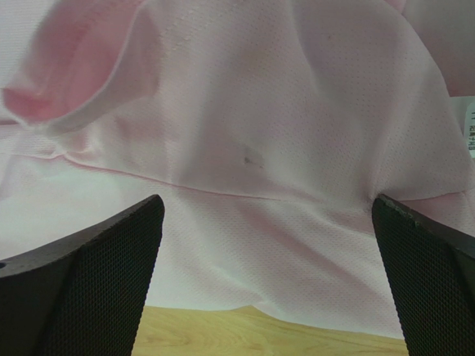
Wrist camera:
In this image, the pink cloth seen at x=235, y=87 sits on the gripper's left.
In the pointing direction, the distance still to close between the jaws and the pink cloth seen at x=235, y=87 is 1.2 inches.
